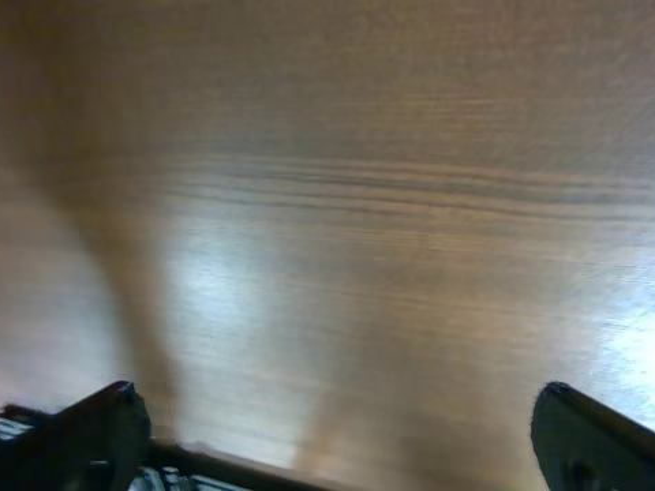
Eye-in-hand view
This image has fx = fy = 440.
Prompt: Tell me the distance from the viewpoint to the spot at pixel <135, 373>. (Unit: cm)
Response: ~49.0 centimeters

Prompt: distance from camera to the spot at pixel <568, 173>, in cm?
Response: ~25.1 centimeters

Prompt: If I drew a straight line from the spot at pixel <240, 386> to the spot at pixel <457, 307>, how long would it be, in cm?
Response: ~23.6 centimeters

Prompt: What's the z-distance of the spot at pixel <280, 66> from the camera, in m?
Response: ~0.286 meters

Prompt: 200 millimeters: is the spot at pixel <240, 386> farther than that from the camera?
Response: Yes

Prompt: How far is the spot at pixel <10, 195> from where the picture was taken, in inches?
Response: ~17.3 inches

